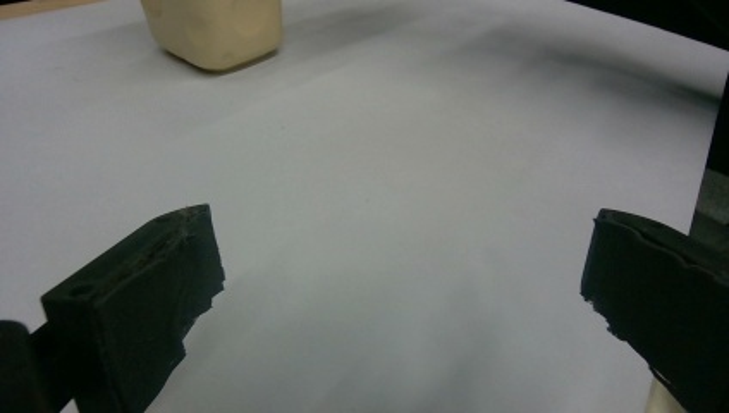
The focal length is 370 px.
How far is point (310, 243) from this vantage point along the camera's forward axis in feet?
0.59

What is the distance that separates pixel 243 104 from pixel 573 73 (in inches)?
11.61

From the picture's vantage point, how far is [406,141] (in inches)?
9.63

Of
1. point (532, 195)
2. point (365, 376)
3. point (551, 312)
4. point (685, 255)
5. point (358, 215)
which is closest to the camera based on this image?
point (685, 255)

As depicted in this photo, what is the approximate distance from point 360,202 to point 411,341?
0.08m

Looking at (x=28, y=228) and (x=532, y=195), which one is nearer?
(x=28, y=228)

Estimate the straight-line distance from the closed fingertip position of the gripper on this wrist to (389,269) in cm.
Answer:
6.5

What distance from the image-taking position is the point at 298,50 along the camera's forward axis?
32.2cm

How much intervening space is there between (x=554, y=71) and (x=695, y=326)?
1.107 feet

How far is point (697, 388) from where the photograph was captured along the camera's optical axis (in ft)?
0.21

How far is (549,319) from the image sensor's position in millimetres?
164

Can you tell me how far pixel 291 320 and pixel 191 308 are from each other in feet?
0.27

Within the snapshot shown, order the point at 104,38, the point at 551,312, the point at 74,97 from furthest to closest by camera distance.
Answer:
the point at 104,38, the point at 74,97, the point at 551,312

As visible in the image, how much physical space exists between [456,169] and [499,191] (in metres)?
0.03

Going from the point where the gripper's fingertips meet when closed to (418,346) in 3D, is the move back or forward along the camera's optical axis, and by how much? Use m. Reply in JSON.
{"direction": "forward", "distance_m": 0.036}

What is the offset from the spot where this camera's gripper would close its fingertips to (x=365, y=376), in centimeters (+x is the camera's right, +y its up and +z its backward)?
(-0.9, -5.6, -2.7)

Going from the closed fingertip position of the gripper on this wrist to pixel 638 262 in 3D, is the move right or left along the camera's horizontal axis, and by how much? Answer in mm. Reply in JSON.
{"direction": "right", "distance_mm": 44}

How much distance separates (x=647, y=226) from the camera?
0.243 ft

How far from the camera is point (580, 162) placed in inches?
9.78

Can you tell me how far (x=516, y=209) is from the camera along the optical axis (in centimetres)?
21.1

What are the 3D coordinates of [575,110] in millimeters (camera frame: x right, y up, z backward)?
(167, 76, -295)

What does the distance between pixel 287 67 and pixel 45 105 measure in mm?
162

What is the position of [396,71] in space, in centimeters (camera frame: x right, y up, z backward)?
(2.6, 11.3, -31.2)

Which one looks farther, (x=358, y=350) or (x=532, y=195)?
(x=532, y=195)

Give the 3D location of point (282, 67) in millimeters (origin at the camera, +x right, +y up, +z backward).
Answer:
(-66, 111, -299)

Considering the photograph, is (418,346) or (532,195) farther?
(532,195)

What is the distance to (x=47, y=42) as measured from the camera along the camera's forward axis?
29.1 centimetres
